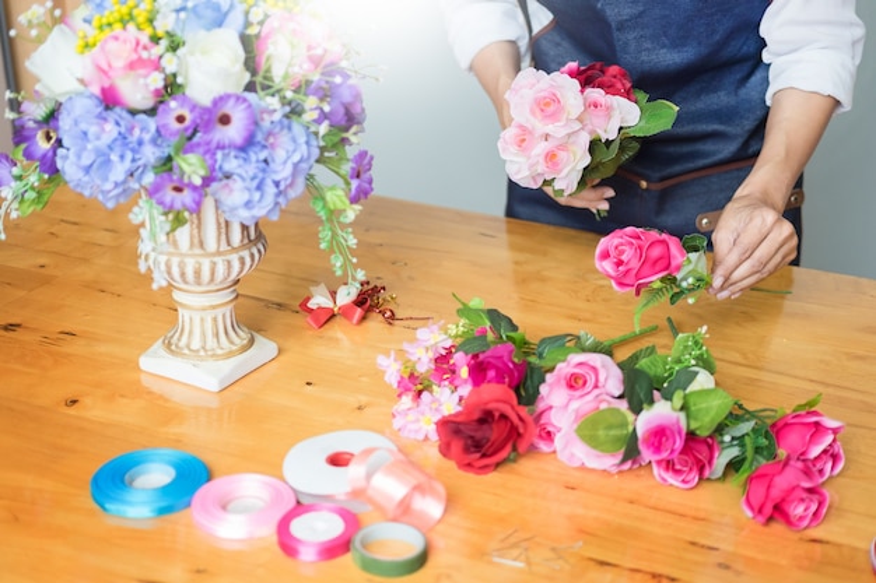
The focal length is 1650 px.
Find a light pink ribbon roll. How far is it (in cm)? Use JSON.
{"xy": [241, 505], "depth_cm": 138.9}
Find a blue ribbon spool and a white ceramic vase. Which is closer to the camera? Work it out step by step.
Blue ribbon spool: at (147, 483), depth ~ 141.0 cm
White ceramic vase: at (207, 302), depth ~ 158.4 cm
Comparison: 141.0 < 158.4
Closer: blue ribbon spool
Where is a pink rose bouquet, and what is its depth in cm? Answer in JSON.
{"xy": [609, 406], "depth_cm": 142.1}
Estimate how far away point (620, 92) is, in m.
1.749
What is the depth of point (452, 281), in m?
1.841
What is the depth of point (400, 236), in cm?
198.3
